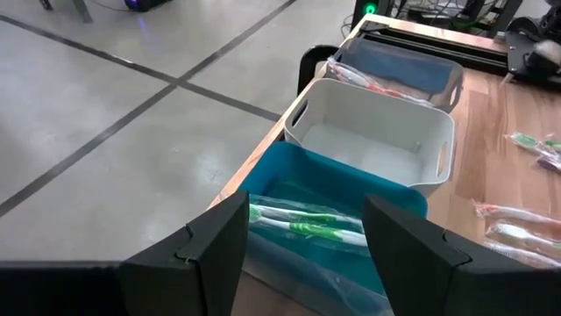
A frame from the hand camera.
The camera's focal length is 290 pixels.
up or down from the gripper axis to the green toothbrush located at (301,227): Down
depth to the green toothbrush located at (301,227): 29 centimeters
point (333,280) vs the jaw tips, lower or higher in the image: Lower
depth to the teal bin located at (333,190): 35 centimeters
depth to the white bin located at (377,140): 44 centimeters
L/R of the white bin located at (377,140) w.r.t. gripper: Right
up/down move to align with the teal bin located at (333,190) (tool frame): Down 10 centimeters
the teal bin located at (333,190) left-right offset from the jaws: Right 5 centimeters
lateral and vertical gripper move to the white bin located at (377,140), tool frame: Right 14 centimeters, down 7 centimeters
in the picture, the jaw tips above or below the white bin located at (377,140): Below
